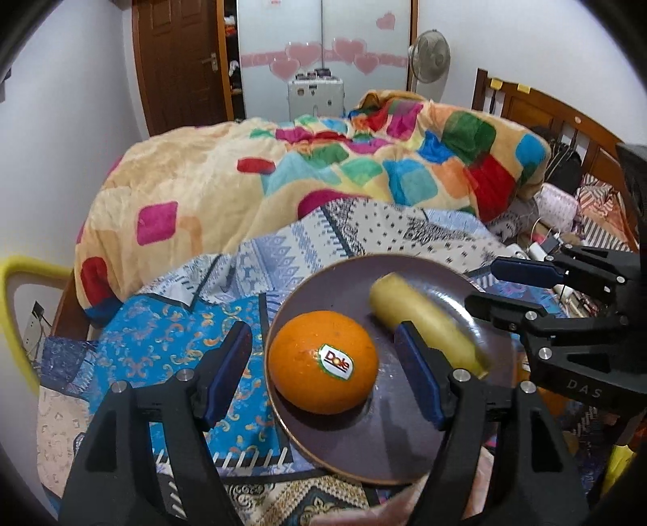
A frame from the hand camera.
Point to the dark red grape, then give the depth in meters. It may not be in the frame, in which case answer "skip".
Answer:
skip
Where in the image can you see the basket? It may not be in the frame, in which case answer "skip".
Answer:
skip
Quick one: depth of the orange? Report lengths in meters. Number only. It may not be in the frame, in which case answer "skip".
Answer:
0.116
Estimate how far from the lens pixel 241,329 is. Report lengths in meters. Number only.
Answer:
0.098
